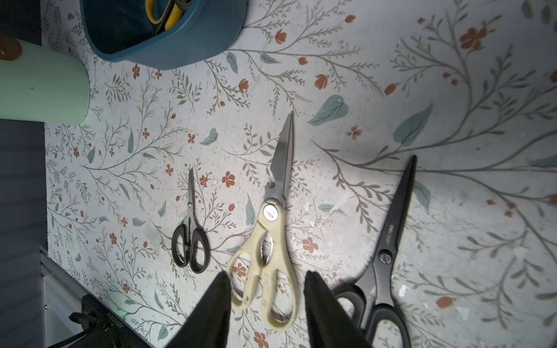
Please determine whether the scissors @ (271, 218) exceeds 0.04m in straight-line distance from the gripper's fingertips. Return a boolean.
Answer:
true
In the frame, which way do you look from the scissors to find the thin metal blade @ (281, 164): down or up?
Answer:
up
